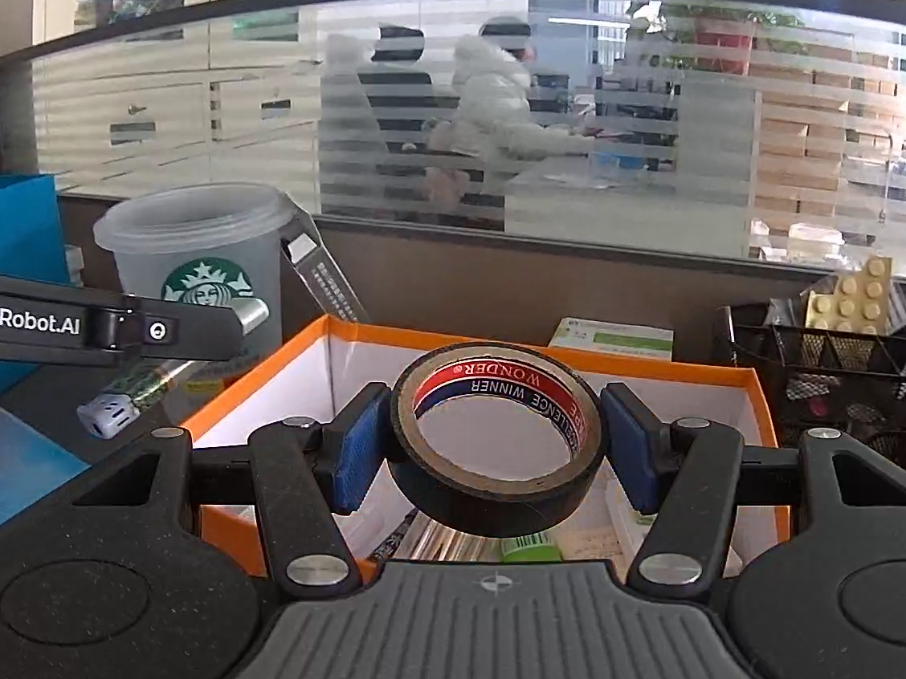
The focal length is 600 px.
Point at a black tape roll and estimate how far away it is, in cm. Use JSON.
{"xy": [475, 504], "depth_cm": 10.8}
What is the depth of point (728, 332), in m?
0.385
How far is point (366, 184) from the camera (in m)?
0.526
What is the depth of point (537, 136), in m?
0.467
